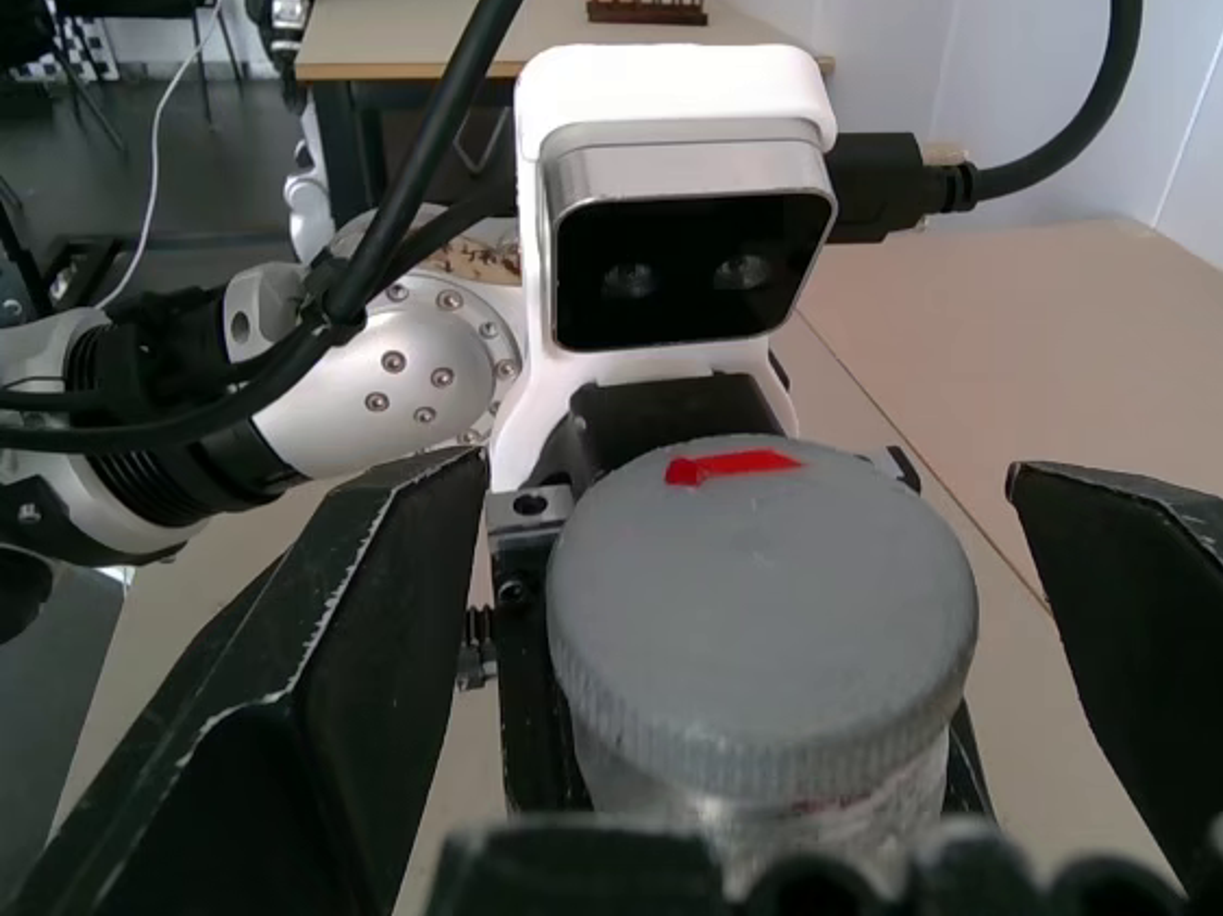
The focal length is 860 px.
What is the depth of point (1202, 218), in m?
0.754
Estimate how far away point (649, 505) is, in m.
0.101
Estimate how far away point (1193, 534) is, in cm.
7.2
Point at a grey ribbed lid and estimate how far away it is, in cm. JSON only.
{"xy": [762, 599], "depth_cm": 8.6}
